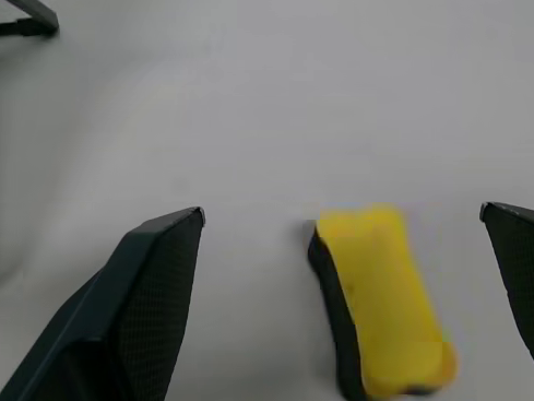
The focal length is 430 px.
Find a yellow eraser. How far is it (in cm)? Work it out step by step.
Pixel: (393, 349)
Edge pixels: (360, 211), (402, 393)
Apparent size = sqrt((402 - 360)^2 + (393 - 211)^2) = 187 px
Actual size ≈ 6.7 cm
Depth = focal length * actual size / apparent size = 430 * 6.7 / 187 = 15.4 cm
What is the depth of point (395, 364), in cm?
13.8
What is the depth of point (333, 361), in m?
0.159
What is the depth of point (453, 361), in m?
0.151
